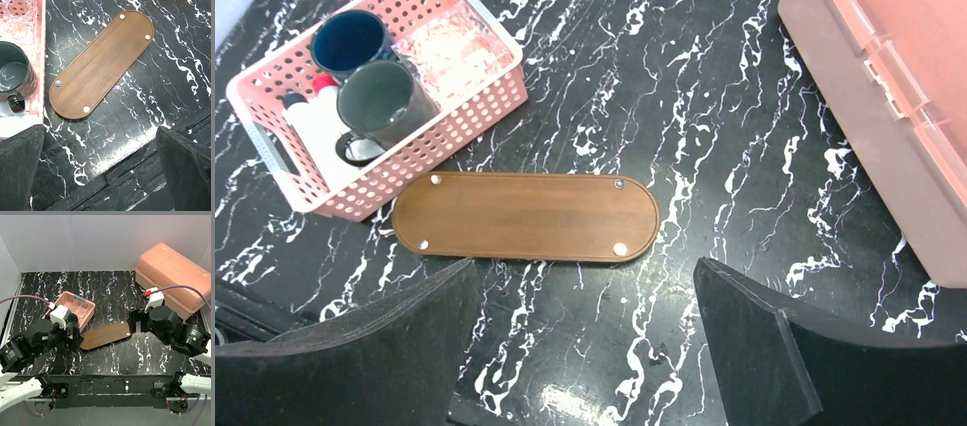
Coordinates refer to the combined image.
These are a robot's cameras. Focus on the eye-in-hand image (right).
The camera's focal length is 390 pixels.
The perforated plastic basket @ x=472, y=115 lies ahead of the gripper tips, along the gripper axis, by 30.2 cm.
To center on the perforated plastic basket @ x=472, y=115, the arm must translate left.
